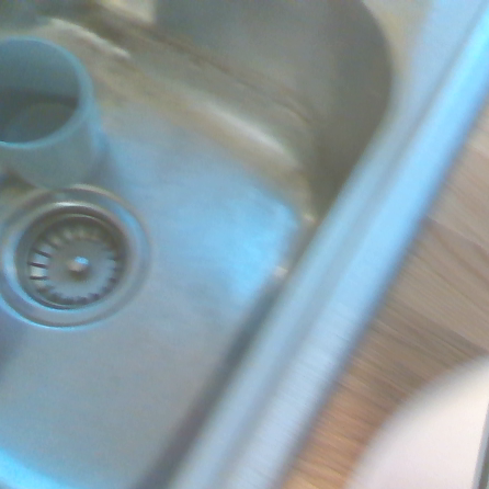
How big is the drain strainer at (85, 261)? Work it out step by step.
True size ≈ 7.8 cm
Edges: (20, 261), (124, 261)
Apparent size = 124 - 20 = 104 px
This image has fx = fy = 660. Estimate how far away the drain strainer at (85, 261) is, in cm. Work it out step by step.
Distance from the camera = focal length × true size / apparent size = 660 × 7.8 / 104 = 49.5 cm
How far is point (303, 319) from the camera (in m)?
0.324
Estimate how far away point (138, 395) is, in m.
0.497
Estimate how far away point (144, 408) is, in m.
0.495
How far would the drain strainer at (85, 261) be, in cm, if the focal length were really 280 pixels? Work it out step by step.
Distance from the camera = focal length × true size / apparent size = 280 × 7.8 / 104 = 21.0 cm
